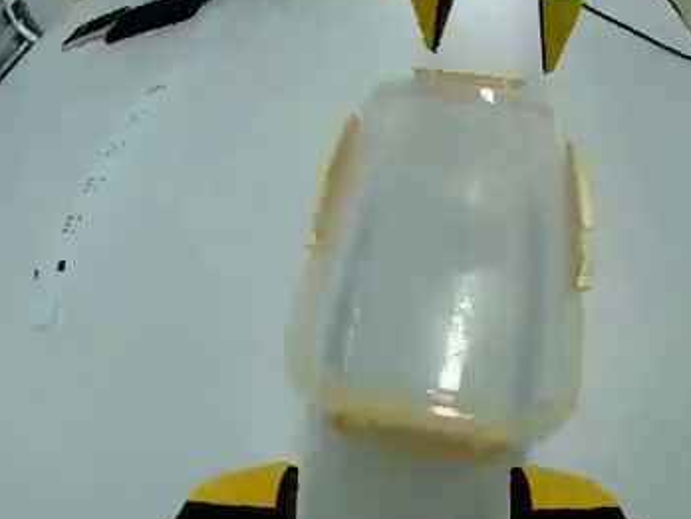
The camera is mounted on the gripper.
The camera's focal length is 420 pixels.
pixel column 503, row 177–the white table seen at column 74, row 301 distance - 0.32 meters
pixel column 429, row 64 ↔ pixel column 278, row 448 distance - 0.31 meters
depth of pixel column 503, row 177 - 0.26 meters
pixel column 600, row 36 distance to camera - 0.34 meters
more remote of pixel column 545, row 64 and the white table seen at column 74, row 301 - The white table seen at column 74, row 301
